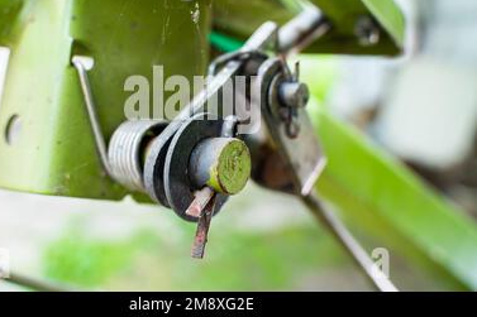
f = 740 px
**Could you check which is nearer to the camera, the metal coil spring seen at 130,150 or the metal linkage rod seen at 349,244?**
metal coil spring

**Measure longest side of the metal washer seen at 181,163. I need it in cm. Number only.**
3.2

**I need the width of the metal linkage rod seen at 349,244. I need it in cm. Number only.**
0.6

